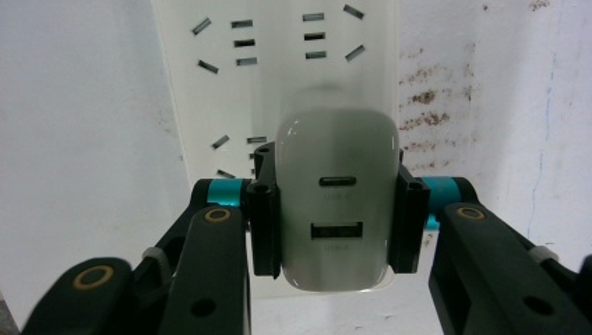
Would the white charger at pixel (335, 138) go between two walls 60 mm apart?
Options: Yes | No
Yes
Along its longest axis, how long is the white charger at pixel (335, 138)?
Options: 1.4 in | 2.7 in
2.7 in
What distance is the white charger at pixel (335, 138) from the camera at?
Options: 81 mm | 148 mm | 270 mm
81 mm
